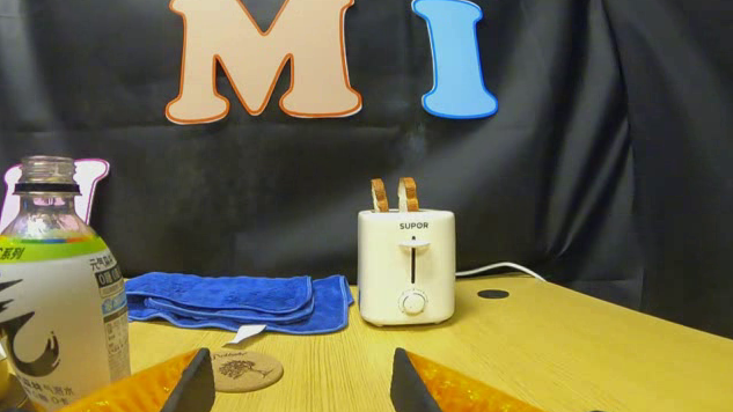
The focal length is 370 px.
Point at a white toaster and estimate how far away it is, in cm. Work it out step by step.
Pixel: (408, 266)
Opposite edges: (358, 267), (454, 267)
Apparent span = 454 − 358 = 96 px
True span ≈ 12.6 cm
Distance = focal length × true span / apparent span = 370 × 12.6 / 96 = 48.6 cm
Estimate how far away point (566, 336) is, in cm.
35.4
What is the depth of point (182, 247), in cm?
71.6
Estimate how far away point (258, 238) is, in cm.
71.7
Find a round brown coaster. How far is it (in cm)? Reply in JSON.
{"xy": [246, 372], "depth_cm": 34.1}
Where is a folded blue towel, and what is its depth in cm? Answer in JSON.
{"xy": [232, 299], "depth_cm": 53.0}
